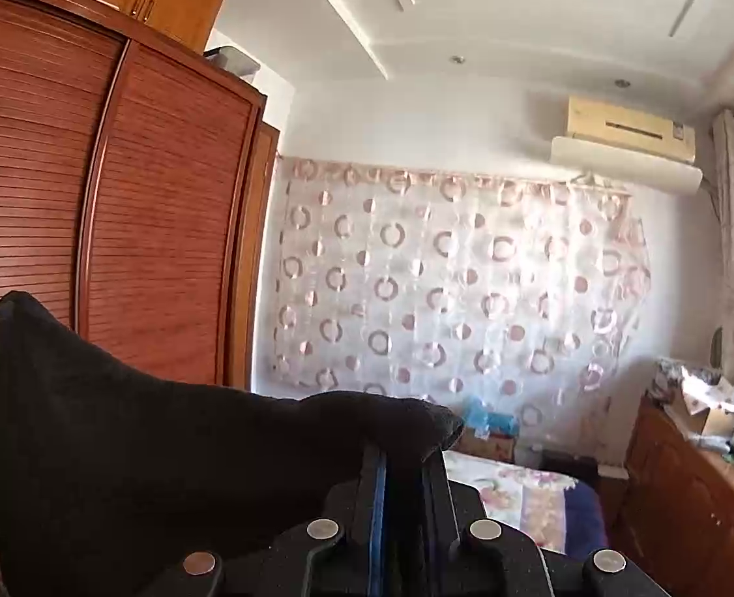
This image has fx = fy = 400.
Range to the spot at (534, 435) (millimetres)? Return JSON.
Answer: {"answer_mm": 2105}
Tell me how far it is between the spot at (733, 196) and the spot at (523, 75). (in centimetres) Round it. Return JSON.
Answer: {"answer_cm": 143}
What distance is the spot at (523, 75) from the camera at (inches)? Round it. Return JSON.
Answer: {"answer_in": 82}
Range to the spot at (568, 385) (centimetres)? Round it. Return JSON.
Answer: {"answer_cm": 205}
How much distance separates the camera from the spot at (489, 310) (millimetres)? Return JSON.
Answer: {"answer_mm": 2210}
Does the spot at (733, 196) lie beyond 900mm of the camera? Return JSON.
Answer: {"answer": true}
